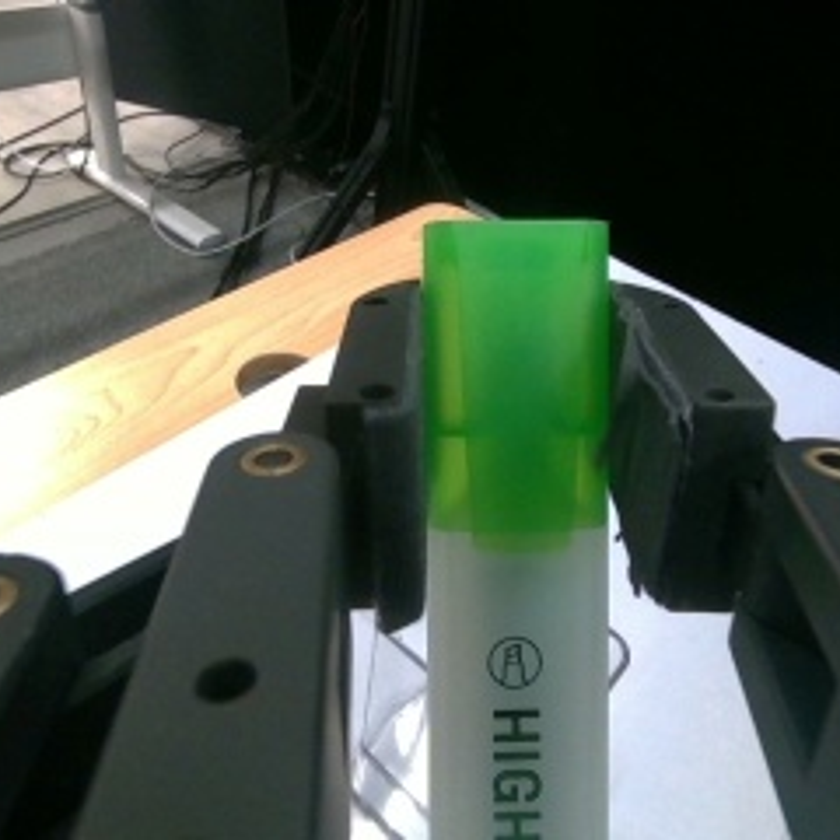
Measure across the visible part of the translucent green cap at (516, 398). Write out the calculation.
Physical size: about 4.3 cm
Edge pixels: (516, 222), (516, 547)
Size in pixels = 547 - 222 = 325 px
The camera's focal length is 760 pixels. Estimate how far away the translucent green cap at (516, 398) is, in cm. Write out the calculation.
Depth = focal length * physical size / size in pixels = 760 * 4.3 / 325 = 10.1 cm
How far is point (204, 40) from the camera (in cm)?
162.3
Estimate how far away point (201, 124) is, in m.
2.067
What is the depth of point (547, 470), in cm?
10.3
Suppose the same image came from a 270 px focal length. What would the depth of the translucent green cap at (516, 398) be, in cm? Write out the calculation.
Depth = focal length * physical size / size in pixels = 270 * 4.3 / 325 = 3.6 cm
